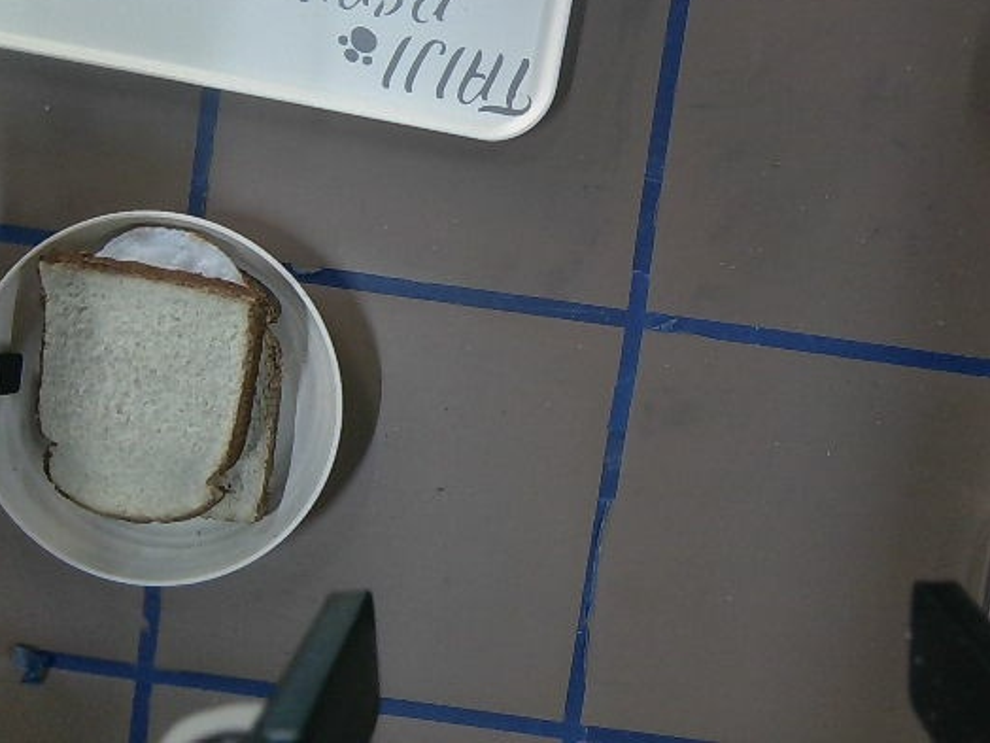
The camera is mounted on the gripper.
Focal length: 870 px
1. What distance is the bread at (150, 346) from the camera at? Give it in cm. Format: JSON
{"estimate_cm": 44.0}
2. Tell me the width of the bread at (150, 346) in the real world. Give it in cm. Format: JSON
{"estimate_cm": 10.8}
